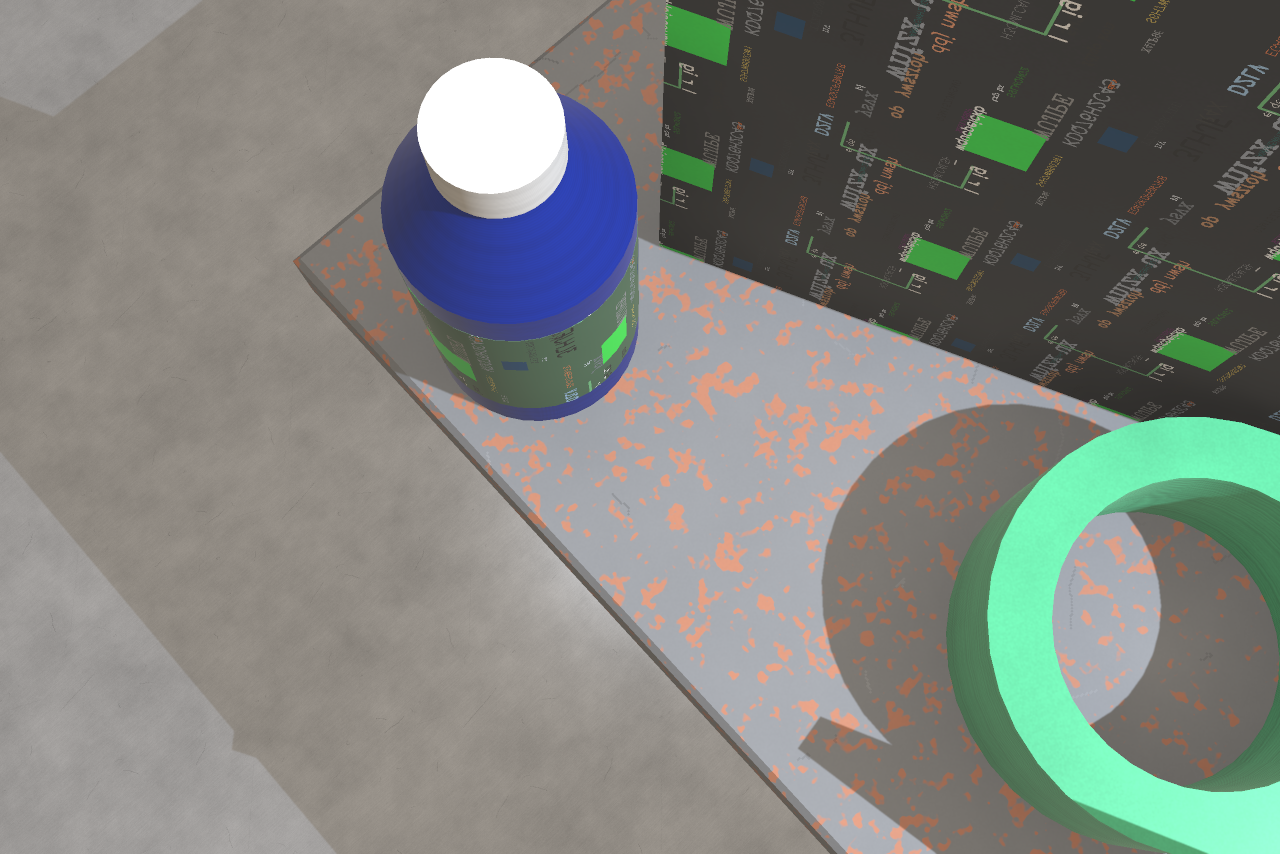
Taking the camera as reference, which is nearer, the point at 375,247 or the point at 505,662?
the point at 375,247

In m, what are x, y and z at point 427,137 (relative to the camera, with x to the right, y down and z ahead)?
(-0.043, -0.058, 0.284)

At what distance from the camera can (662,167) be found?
14.21 inches

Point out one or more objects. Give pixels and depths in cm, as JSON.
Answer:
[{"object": "bottle", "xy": [517, 239], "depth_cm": 30.0}]

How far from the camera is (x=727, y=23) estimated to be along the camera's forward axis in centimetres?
28.2

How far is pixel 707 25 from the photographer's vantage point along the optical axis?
28.6 centimetres

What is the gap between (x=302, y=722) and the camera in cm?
102.9

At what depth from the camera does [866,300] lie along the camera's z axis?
15.50 inches

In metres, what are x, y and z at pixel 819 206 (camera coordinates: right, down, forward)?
(0.044, -0.054, 0.347)

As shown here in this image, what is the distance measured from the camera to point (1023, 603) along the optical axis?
34.3cm

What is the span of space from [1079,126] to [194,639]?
2.968ft

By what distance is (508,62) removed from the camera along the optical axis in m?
0.288

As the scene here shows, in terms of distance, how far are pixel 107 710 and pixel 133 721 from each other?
2.1cm

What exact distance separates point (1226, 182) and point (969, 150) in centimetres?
5.1

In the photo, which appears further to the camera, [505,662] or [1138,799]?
[505,662]

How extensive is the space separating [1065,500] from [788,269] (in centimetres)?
10.0

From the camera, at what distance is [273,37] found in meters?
1.161

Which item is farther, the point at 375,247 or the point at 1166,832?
the point at 375,247
